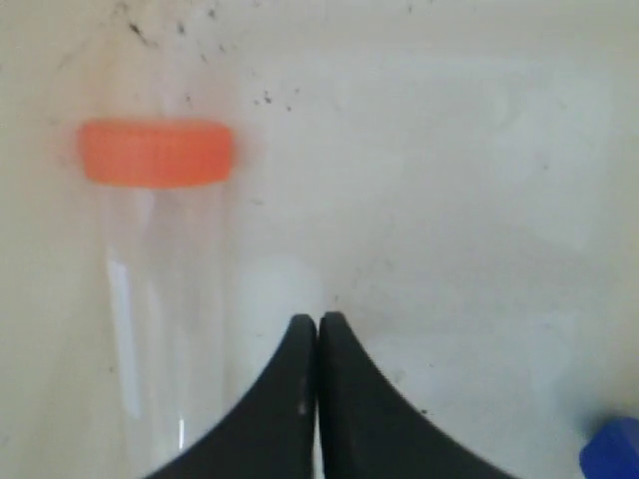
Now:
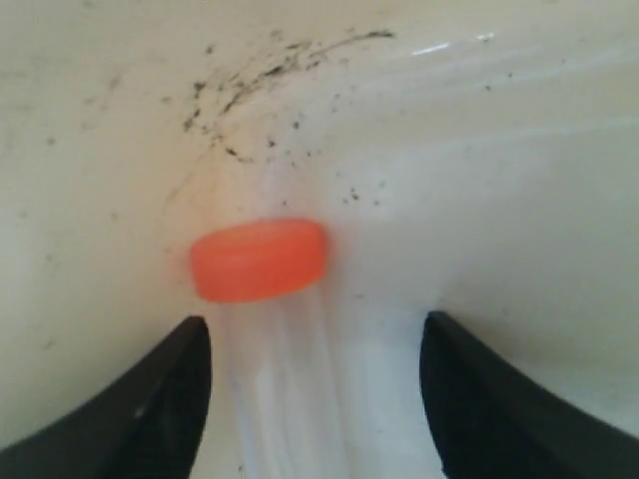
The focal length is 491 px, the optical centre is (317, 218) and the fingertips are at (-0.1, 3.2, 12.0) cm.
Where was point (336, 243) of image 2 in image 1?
[244, 146]
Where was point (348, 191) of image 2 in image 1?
[261, 92]
